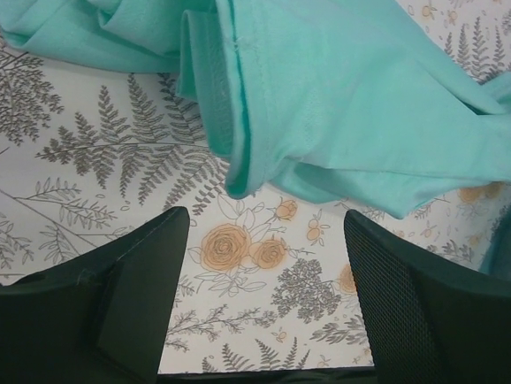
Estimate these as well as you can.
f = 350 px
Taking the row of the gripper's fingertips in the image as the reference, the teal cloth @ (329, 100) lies above it.
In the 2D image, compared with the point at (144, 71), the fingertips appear lower.
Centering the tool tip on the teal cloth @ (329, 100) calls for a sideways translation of 3.5 cm right.
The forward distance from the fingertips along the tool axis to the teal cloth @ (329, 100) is 6.9 cm.
